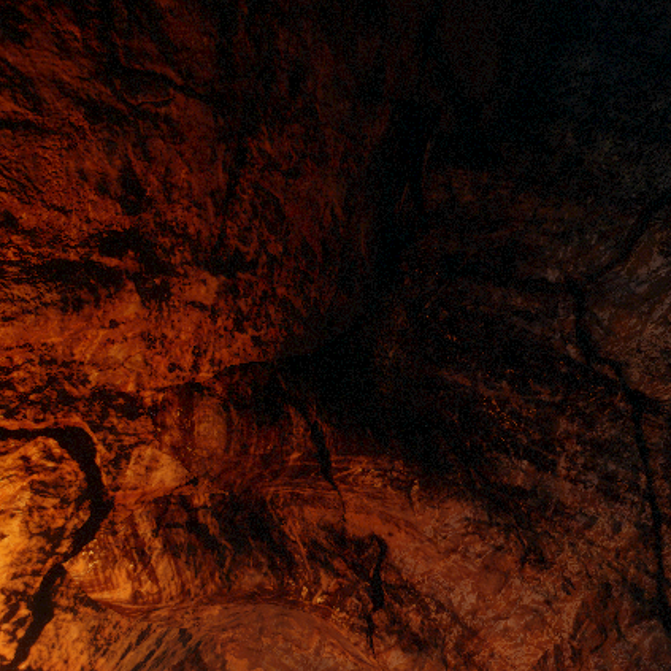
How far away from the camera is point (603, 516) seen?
9.96ft

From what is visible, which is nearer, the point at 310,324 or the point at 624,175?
the point at 310,324

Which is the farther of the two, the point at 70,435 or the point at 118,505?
the point at 118,505

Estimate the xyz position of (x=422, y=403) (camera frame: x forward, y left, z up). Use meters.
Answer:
(3.52, -0.62, -0.49)

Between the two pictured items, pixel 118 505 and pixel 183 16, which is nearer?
pixel 183 16

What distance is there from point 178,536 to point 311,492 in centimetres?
91

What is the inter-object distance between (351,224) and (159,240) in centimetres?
121

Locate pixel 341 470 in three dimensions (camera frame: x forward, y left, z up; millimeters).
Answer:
(3231, -48, -890)

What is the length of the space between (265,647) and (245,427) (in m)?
2.33

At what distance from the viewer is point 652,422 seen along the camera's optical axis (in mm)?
2997

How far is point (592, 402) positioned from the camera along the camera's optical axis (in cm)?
320

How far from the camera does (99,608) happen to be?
117 inches

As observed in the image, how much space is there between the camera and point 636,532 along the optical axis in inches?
116

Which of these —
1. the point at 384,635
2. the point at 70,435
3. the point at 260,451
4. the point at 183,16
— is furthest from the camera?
the point at 384,635

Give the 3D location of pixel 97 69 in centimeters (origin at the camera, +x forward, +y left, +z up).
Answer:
(178, 74, 82)

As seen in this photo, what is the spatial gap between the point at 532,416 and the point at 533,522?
2.33ft

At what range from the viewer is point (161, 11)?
1.84 m

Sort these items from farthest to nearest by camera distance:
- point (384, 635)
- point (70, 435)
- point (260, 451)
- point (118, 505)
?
point (384, 635)
point (260, 451)
point (118, 505)
point (70, 435)

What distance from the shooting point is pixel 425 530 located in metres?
3.28

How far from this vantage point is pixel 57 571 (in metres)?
2.61

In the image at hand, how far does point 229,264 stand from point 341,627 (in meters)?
2.51

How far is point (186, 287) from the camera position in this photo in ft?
7.92

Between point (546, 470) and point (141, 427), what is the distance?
99.1 inches
